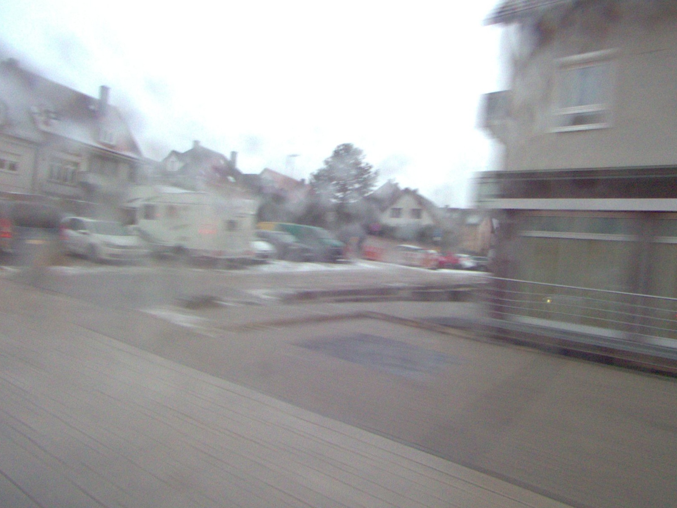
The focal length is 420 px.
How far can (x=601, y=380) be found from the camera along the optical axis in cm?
627

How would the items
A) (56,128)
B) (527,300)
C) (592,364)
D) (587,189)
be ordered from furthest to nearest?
1. (56,128)
2. (527,300)
3. (587,189)
4. (592,364)

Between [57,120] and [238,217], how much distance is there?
2881 cm

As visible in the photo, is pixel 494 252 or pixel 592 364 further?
pixel 494 252

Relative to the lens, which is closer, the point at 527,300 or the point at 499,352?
the point at 499,352

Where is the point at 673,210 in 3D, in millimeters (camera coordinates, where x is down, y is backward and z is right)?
(-787, -7853, 6335)

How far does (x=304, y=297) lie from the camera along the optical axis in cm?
1122

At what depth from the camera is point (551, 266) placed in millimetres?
9222

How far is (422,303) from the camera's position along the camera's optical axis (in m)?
14.0

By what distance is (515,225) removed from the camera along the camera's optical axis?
31.5 feet

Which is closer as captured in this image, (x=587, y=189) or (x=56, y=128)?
(x=587, y=189)

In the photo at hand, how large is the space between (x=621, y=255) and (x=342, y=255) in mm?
16677

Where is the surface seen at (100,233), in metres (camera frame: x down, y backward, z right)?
(-0.66, -14.36, -8.11)

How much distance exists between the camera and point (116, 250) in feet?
46.5

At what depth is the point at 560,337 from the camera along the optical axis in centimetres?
769

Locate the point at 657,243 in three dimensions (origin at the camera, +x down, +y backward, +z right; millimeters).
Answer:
(-188, -8056, 6190)

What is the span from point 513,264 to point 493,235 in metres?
0.82

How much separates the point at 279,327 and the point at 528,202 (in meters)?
6.11

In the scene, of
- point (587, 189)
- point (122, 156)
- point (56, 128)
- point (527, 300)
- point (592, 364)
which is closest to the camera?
point (592, 364)

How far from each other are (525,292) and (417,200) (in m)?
43.1

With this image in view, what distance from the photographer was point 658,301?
7967mm

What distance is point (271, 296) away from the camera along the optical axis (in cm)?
1063

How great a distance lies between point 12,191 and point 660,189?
38.0m
